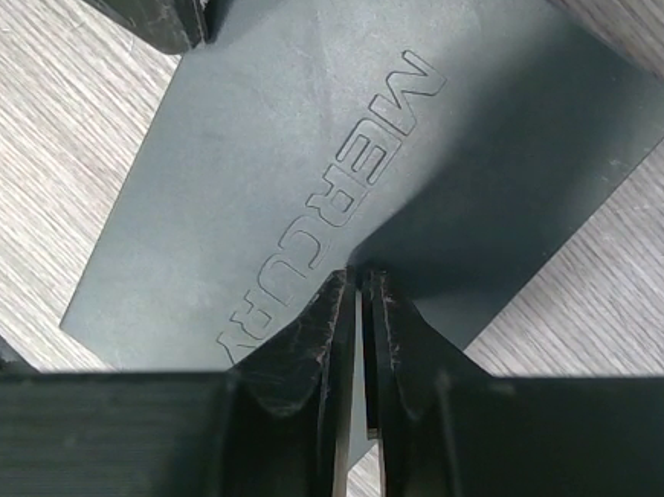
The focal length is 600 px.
1. i need the depth for point <70, 54>
A rough figure will do.
18 centimeters
2. Find the depth of point <449, 241>. A rough figure will do.
14 centimeters
3. is point <141, 208> closer than 37 centimeters to the camera
(Y/N)
Y
4. Is point <564, 80> nearer to the camera than point <315, 240>, or the other way round?
point <564, 80>
5. Point <603, 314> — depth? A rough figure will do.
16 centimeters
6. Point <647, 165> — depth? A rough figure will do.
14 centimeters
7. how far between point <449, 241> and point <647, 165>
A rough figure will do.
5 centimeters
